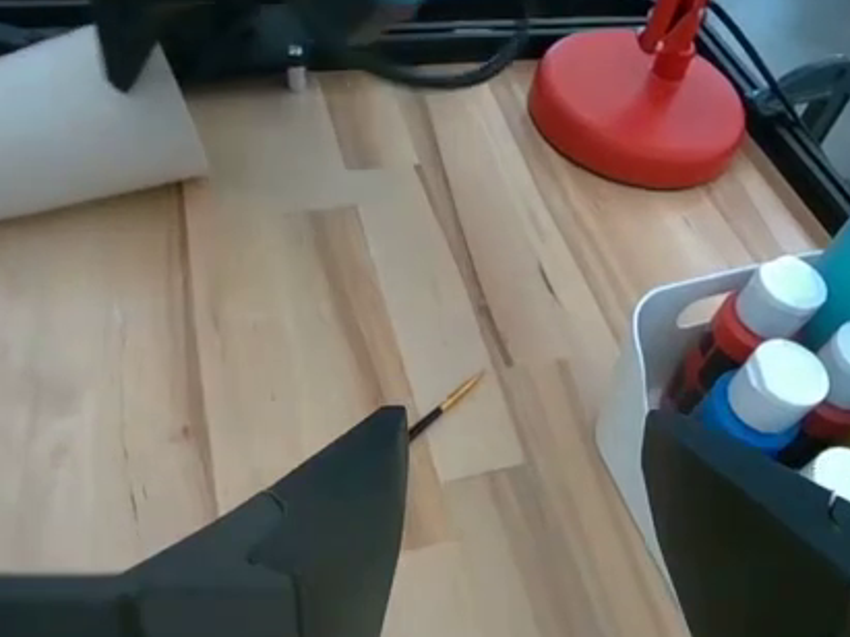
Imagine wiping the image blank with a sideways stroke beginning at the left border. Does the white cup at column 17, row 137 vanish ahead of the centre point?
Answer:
yes
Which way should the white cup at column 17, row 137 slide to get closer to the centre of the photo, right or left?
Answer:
right
